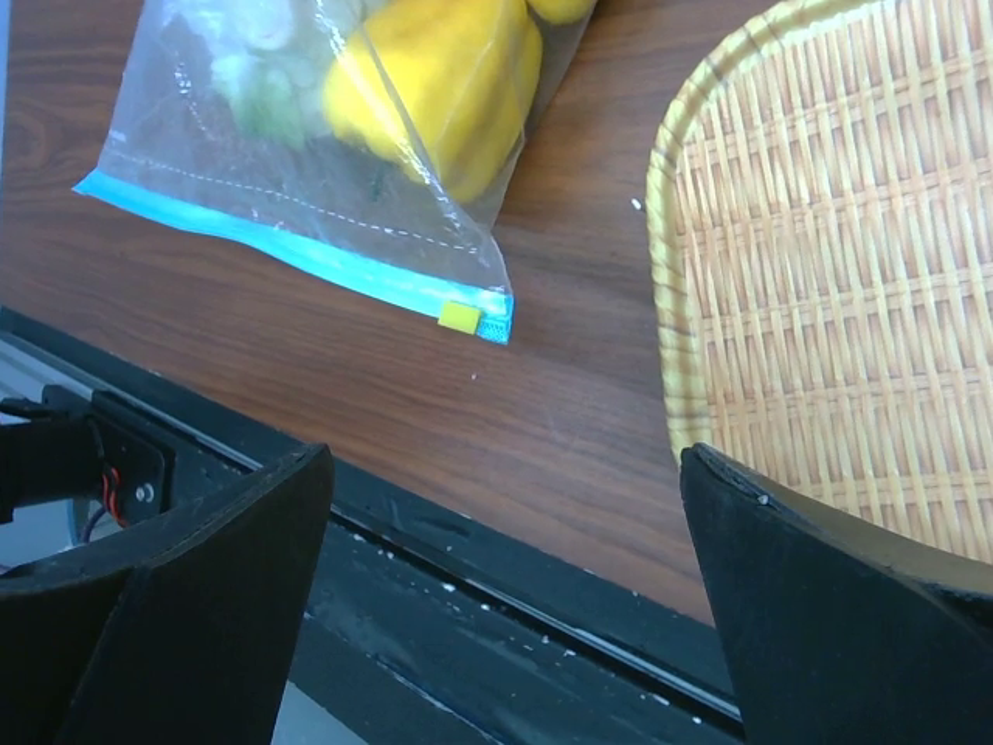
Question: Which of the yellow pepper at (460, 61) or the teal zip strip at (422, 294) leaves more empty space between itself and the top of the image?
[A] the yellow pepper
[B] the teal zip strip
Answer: [B] the teal zip strip

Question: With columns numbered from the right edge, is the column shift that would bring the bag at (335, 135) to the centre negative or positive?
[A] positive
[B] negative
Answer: [B] negative

